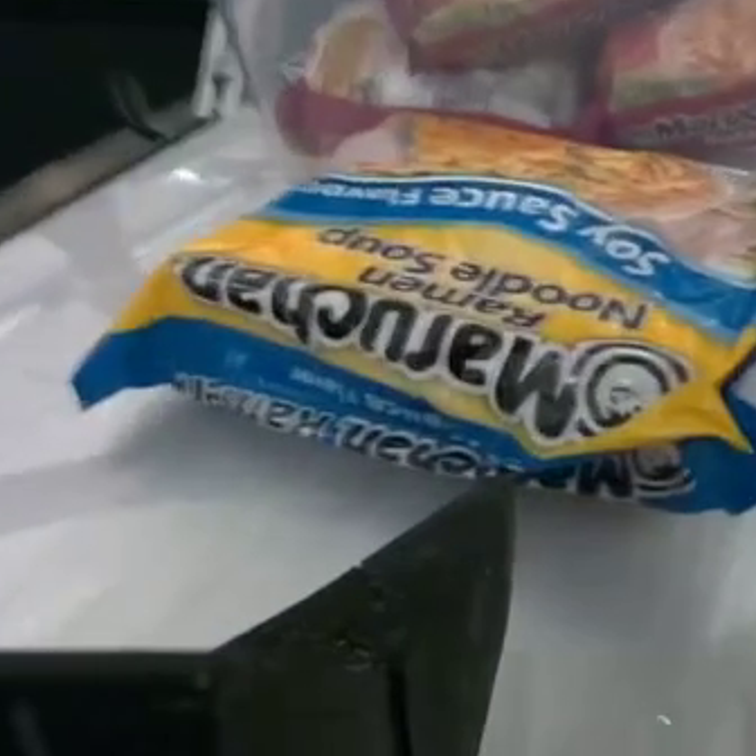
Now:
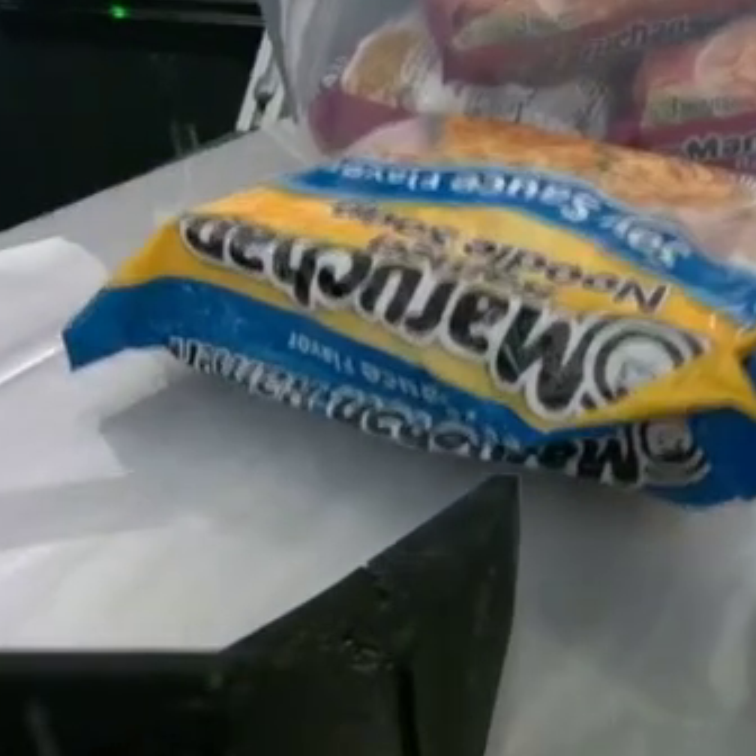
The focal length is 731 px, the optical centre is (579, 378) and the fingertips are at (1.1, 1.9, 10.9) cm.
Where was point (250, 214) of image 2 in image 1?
[242, 251]
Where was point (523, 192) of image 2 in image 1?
[501, 203]
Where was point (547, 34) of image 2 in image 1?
[511, 20]
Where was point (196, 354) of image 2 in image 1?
[202, 389]
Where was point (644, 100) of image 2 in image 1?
[611, 83]
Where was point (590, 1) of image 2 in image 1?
out of view
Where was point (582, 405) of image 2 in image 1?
[578, 432]
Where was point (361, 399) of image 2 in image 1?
[367, 429]
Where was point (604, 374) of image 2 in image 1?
[595, 400]
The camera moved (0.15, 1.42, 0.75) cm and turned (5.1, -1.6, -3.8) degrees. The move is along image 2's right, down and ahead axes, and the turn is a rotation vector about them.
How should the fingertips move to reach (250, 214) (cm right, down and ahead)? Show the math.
Same point in image 1: (242, 251)
Lens distortion: small
Without the rotation = (242, 251) rotated by (-5.1, 1.6, 3.8) degrees = (277, 298)
Shift in y = 298 - 214 = 84 px
Pixels from centre = 298 - 378 = -80 px
Depth = (focal length * move down - pixels from centre * move ahead) / shift = (731 * 1.42 - (-80) * 0.75) / 84 = (1038.02 - (-60)) / 84 = 1098.02 / 84 = 13.1 cm
Right of the camera = (x - centre x) * depth / focal length = (250 - 579) * 13.1 / 731 = -5.9 cm
Down from the camera = (y - centre y) * depth / focal length = (214 - 378) * 13.1 / 731 = -2.9 cm
From the fingertips = (right, down, depth) - fingertips = (-5.9, -2.9, 13.1) - (1.1, 1.9, 10.9) = (-7.0, -4.8, 2.2) cm
Is that point where the fingertips would close? no
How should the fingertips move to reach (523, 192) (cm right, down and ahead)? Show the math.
Same point in image 1: (501, 203)
Lens distortion: small
Without the rotation = (501, 203) rotated by (-5.1, 1.6, 3.8) degrees = (532, 267)
Shift in y = 267 - 192 = 75 px
Pixels from centre = 267 - 378 = -111 px
Depth = (focal length * move down - pixels from centre * move ahead) / shift = (731 * 1.42 - (-111) * 0.75) / 75 = (1038.02 - (-83.25)) / 75 = 1121.27 / 75 = 15.0 cm
Right of the camera = (x - centre x) * depth / focal length = (523 - 579) * 15.0 / 731 = -1.1 cm
Down from the camera = (y - centre y) * depth / focal length = (192 - 378) * 15.0 / 731 = -3.8 cm
From the fingertips = (right, down, depth) - fingertips = (-1.1, -3.8, 15.0) - (1.1, 1.9, 10.9) = (-2.2, -5.7, 4.1) cm
Is that point where the fingertips would close? no
